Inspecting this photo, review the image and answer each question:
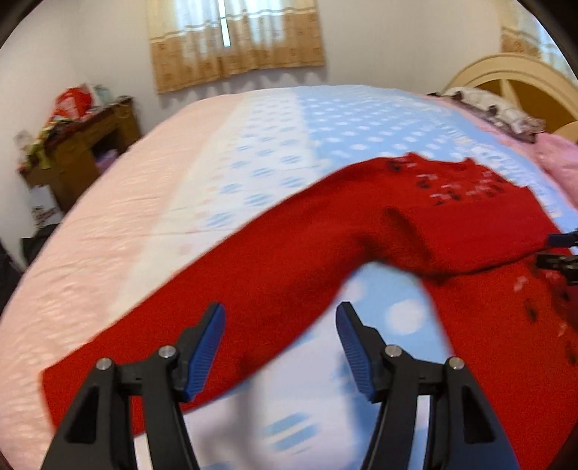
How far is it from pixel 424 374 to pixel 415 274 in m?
0.139

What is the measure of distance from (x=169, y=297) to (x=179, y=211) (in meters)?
0.149

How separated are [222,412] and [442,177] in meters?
0.416

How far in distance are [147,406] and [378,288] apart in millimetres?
183

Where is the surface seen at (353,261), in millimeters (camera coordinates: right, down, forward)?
(57, 23, 196)

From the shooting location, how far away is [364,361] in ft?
0.236

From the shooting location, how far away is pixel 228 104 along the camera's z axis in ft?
2.645

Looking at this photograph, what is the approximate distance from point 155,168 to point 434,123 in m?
0.769

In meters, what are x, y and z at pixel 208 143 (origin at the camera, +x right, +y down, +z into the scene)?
(-0.180, -0.211, 0.473)

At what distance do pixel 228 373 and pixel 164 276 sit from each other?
12.8cm

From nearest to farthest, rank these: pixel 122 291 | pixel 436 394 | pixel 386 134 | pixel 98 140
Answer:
pixel 436 394 < pixel 122 291 < pixel 386 134 < pixel 98 140

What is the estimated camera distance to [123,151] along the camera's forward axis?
156.2 cm

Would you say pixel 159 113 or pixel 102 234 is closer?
pixel 102 234

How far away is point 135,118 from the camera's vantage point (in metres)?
1.708

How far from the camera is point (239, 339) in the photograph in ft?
0.504

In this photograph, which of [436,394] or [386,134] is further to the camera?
[386,134]

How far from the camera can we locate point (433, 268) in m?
0.172

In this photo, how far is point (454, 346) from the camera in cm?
12.5

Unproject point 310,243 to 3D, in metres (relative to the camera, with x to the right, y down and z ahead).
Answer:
(0.019, 0.007, 0.205)

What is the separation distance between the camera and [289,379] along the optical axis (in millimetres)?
134

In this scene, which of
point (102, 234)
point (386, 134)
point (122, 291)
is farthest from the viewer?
point (386, 134)

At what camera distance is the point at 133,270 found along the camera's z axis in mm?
215

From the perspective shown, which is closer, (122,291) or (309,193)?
(122,291)
